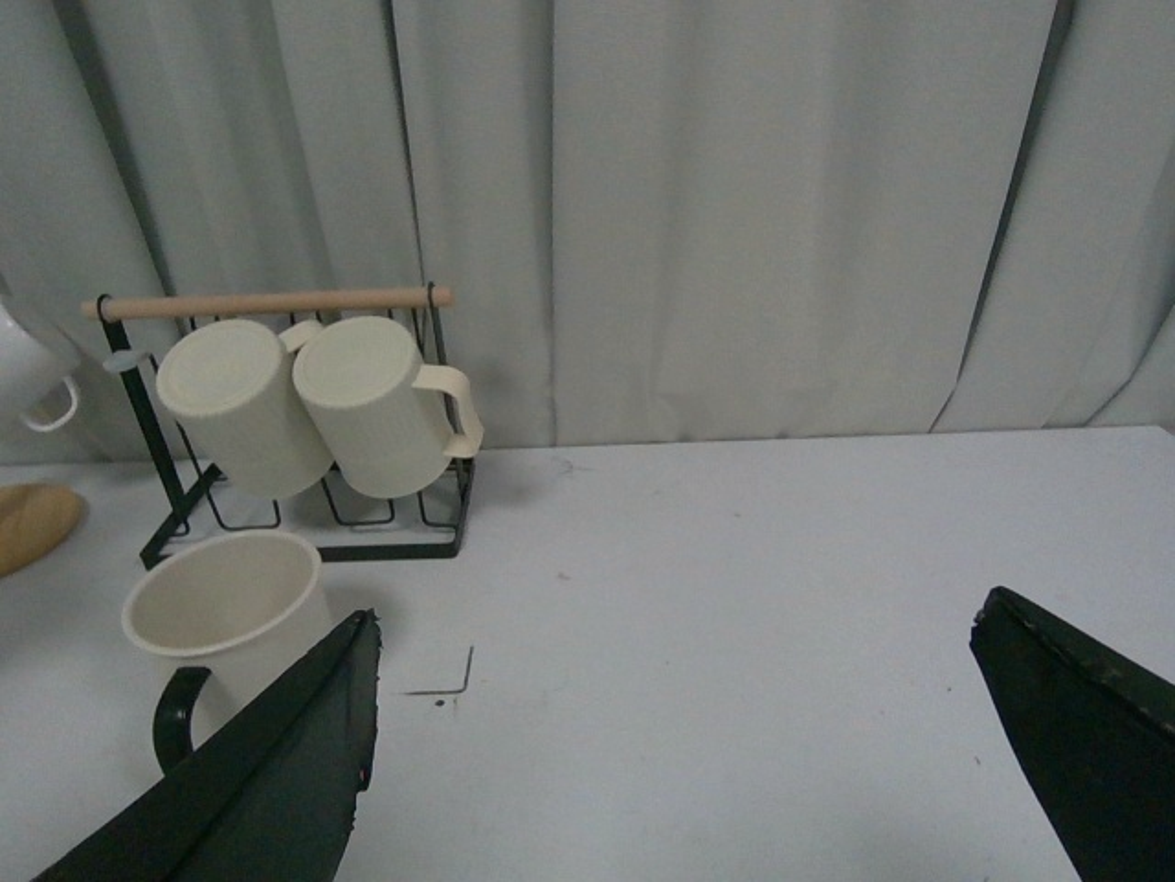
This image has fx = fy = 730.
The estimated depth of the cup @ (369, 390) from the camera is 418 mm.
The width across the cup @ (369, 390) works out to 87 mm.
